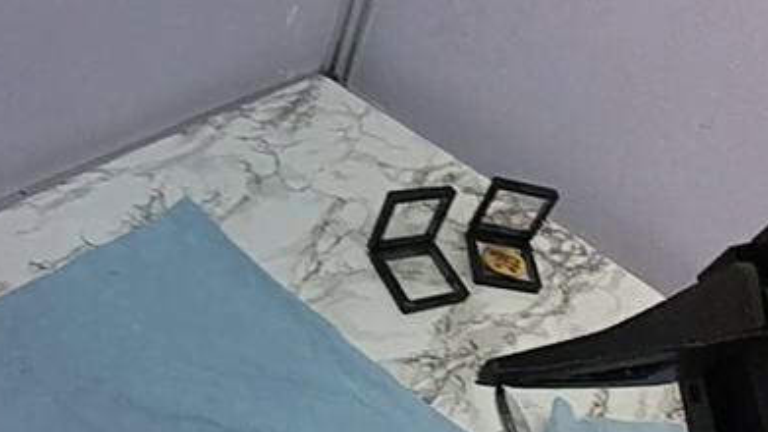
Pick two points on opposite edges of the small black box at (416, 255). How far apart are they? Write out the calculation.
Real size ~ 10.6 cm
Endpoints: (408, 189), (423, 310)
Apparent size = sqrt((423 - 408)**2 + (310 - 189)**2) = 122 px
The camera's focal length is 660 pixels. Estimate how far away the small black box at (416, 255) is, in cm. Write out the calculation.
Depth = focal length * real size / apparent size = 660 * 10.6 / 122 = 57.3 cm
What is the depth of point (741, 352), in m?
0.166
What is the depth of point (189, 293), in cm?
51.9
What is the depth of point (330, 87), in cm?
82.9
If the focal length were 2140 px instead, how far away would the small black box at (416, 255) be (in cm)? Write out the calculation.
Depth = focal length * real size / apparent size = 2140 * 10.6 / 122 = 185.9 cm
